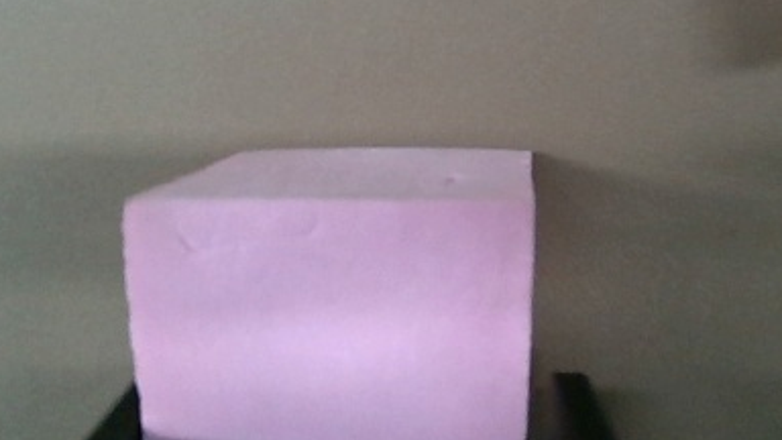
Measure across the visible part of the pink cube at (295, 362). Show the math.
Physical size ~ 6.2 cm
Endpoints: (134, 360), (529, 367)
Size in pixels = sqrt((529 - 134)**2 + (367 - 360)**2) = 395 px
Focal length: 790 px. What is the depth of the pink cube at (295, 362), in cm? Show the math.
Depth = focal length * physical size / size in pixels = 790 * 6.2 / 395 = 12.4 cm
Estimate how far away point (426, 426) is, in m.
0.119
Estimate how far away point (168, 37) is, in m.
0.174
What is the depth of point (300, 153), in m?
0.166
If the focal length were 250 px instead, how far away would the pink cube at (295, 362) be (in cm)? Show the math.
Depth = focal length * physical size / size in pixels = 250 * 6.2 / 395 = 3.9 cm
